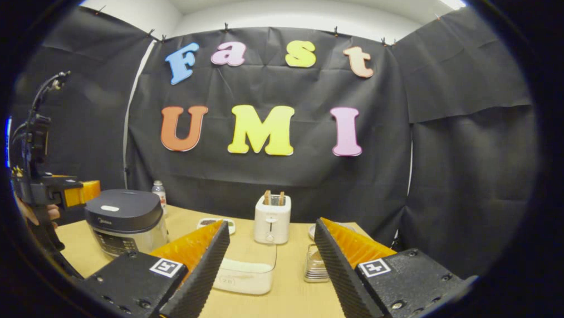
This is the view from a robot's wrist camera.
<question>In terms of distance from the camera, does point (135, 185) exceed the translucent rice box at (245, 276)?
a: Yes
b: No</question>
<answer>a</answer>
<question>What's the z-distance of point (307, 189) from the camera?
a: 11 cm
b: 23 cm
c: 46 cm
d: 93 cm</question>
<answer>d</answer>
<question>Give the 3D distance separating point (308, 49) and point (288, 48).
a: 14 cm
b: 29 cm</question>
<answer>a</answer>
<question>Which object, point (123, 151) or point (308, 49), has more distance to the camera?
a: point (123, 151)
b: point (308, 49)</question>
<answer>b</answer>
<question>depth from camera for point (336, 173)
a: 33 cm
b: 55 cm
c: 92 cm</question>
<answer>c</answer>
<question>Is the camera more than 60 cm away from point (240, 184)?
a: No
b: Yes</question>
<answer>b</answer>
<question>Give me the depth of point (288, 48).
a: 156 cm
b: 97 cm</question>
<answer>b</answer>
